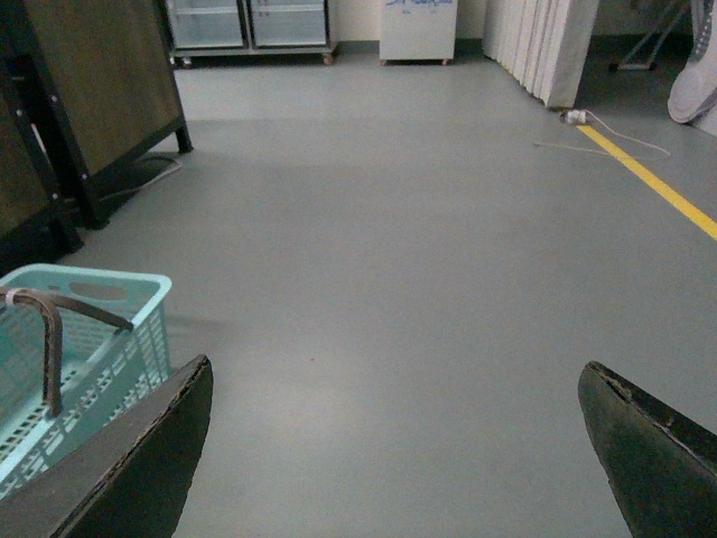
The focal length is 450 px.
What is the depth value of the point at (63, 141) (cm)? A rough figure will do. 116cm.
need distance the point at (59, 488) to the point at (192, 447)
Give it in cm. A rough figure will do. 3cm.
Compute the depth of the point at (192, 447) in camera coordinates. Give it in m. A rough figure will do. 0.09m.
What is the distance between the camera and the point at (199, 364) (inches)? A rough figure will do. 4in.
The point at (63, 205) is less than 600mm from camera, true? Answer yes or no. No.
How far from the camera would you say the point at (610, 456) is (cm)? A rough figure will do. 9cm.
